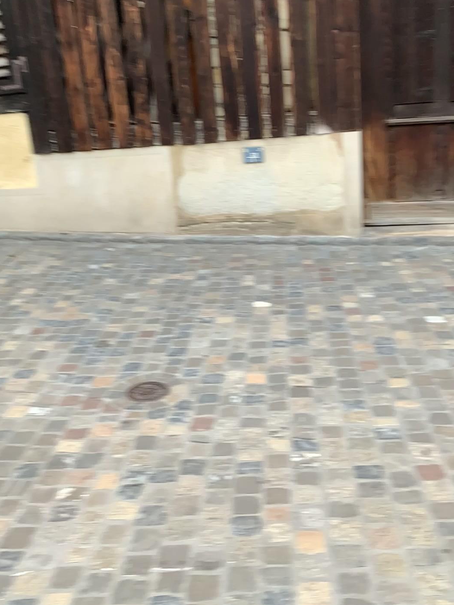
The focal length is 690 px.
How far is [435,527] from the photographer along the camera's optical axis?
2.08 meters

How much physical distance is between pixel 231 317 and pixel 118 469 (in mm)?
1482

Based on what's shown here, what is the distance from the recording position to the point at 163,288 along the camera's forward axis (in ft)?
14.3

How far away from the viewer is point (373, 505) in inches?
86.5

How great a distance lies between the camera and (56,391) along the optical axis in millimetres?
3105

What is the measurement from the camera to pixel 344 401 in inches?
112

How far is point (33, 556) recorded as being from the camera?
2093mm

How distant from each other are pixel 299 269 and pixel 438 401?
1.95 metres

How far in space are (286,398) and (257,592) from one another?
1.09 meters

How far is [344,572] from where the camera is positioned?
193cm

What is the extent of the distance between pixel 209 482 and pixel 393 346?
1.31 metres

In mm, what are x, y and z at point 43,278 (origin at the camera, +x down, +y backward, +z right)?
(-160, -4616, -1232)

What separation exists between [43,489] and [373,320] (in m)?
1.94

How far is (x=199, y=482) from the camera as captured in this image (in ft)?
7.83

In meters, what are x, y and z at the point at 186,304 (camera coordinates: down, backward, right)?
(0.01, -4.06, -0.24)

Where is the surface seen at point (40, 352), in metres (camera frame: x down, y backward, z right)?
(0.26, -3.51, -0.95)

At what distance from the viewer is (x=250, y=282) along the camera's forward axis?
14.4ft
